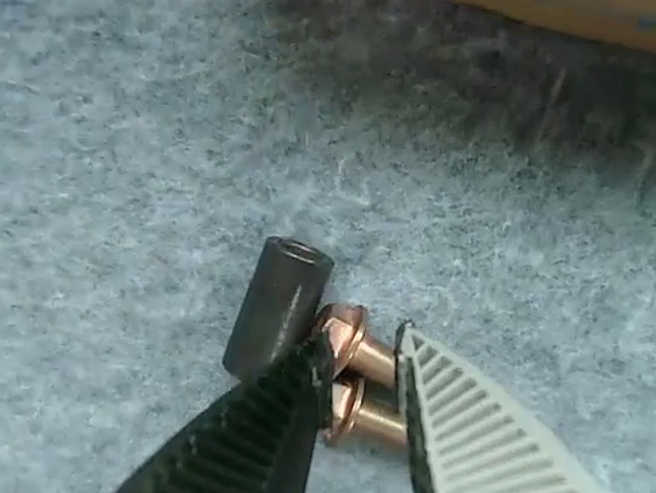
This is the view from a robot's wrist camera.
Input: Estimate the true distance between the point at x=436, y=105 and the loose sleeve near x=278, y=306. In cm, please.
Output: approx. 6.4 centimeters
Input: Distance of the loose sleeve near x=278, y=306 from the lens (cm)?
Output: approx. 14.6 centimeters
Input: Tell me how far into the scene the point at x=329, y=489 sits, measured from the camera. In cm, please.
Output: approx. 16.9 centimeters
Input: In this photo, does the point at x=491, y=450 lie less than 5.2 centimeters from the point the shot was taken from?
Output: no
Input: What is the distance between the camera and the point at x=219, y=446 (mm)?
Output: approx. 97 millimeters
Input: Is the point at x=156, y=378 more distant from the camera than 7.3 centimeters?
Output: yes
